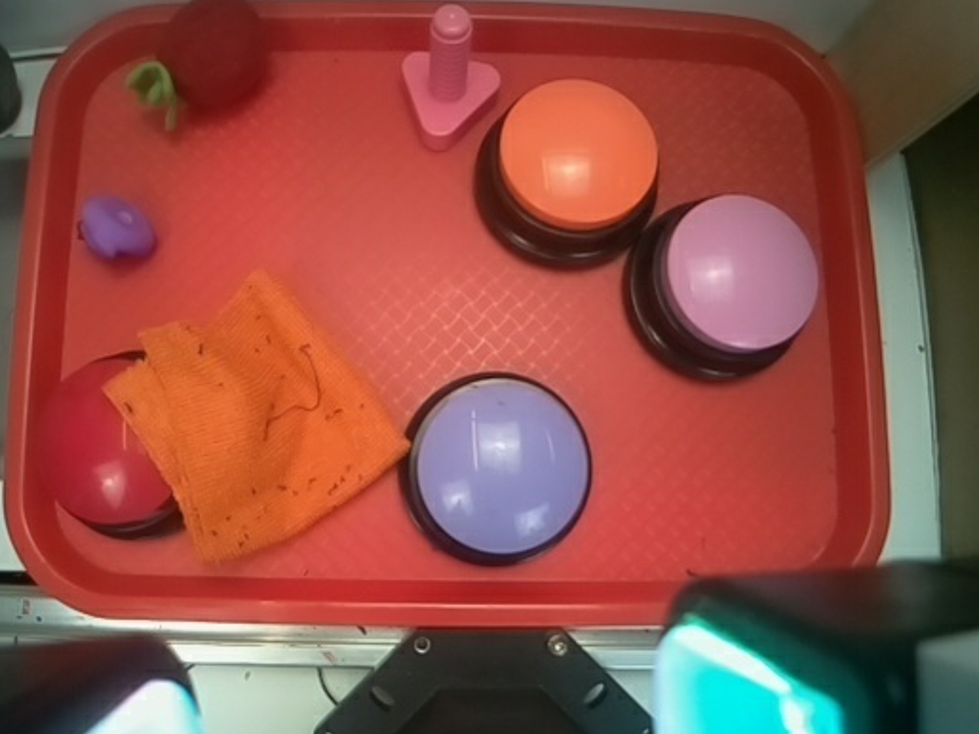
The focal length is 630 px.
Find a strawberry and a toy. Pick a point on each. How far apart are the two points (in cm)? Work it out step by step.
Strawberry: at (213, 50), depth ≈ 27.6 cm
Toy: at (116, 225), depth ≈ 27.8 cm
Gap across the image ≈ 9.2 cm
Depth gap = 27.8 - 27.6 = 0.2 cm
Distance = √(gap across the image² + depth gap²) = √(9.2² + 0.2²) = 9.2 cm
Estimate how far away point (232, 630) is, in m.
0.292
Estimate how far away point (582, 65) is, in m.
0.307
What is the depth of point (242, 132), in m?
0.303
